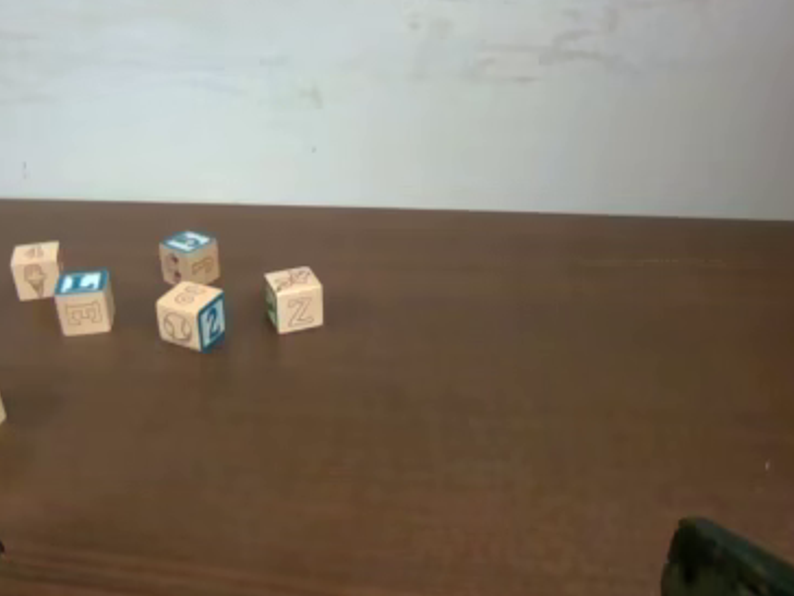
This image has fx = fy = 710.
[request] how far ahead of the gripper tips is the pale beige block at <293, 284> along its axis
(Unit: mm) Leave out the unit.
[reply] 337
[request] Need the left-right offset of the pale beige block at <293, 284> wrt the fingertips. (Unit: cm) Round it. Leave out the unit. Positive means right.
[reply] -2
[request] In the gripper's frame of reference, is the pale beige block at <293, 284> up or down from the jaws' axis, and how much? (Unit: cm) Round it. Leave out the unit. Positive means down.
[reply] 11
